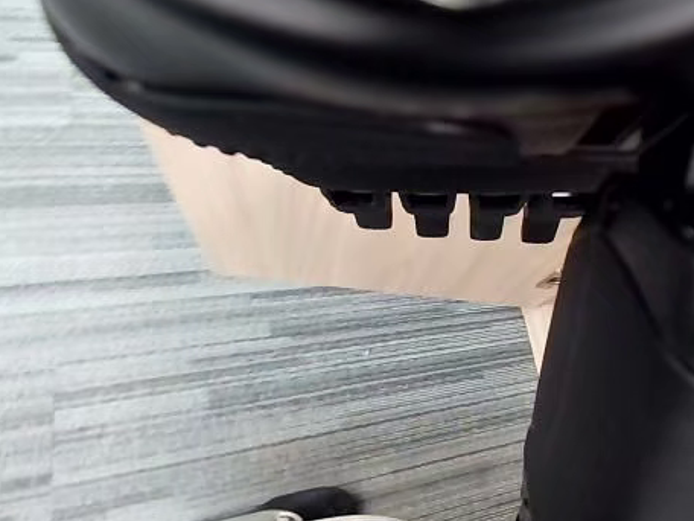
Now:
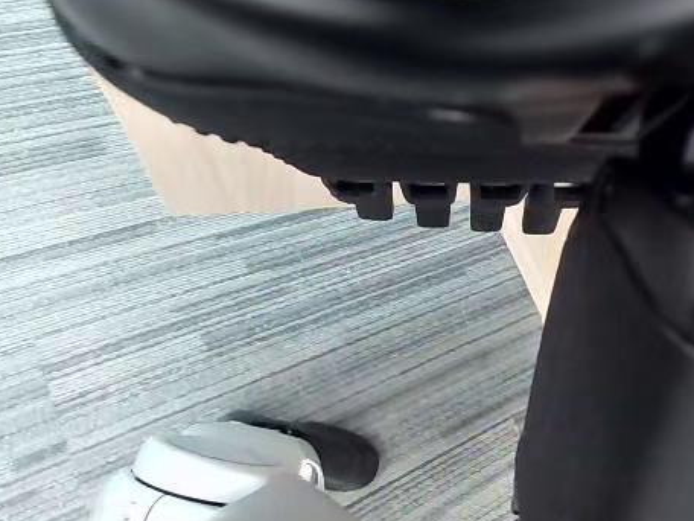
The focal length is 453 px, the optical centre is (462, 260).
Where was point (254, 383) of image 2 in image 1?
[244, 452]
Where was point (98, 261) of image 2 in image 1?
[137, 300]
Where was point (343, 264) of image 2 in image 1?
[362, 344]
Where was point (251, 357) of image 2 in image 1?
[248, 424]
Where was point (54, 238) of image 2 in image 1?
[104, 272]
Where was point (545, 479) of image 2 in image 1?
on the gripper
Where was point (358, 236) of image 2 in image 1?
[384, 319]
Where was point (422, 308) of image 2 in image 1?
[430, 405]
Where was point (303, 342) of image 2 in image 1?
[302, 418]
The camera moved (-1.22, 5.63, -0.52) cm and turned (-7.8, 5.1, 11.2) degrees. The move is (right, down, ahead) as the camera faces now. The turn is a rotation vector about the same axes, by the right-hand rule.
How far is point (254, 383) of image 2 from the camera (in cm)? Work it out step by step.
Match in image 1: (244, 452)
Lens distortion: small
Corrected for the turn = (244, 452) rotated by (7.8, -5.1, -11.2) degrees = (242, 431)
Parallax in y = 431 − 383 = 48 px
Pixels from centre = 431 − 260 = 171 px
Depth = (focal length × move down − pixels from centre × move ahead) ÷ parallax = (453 × 5.63 − 171 × (-0.52)) ÷ 48 = (2550.39 − (-88.92)) ÷ 48 = 2639.31 ÷ 48 = 55.0 cm
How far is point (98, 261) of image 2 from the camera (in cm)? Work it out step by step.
Match in image 1: (137, 300)
Lens distortion: small
Corrected for the turn = (137, 300) rotated by (7.8, -5.1, -11.2) degrees = (86, 309)
Parallax in y = 309 − 261 = 48 px
Pixels from centre = 309 − 260 = 49 px
Depth = (focal length × move down − pixels from centre × move ahead) ÷ parallax = (453 × 5.63 − 49 × (-0.52)) ÷ 48 = (2550.39 − (-25.48)) ÷ 48 = 2575.87 ÷ 48 = 53.7 cm
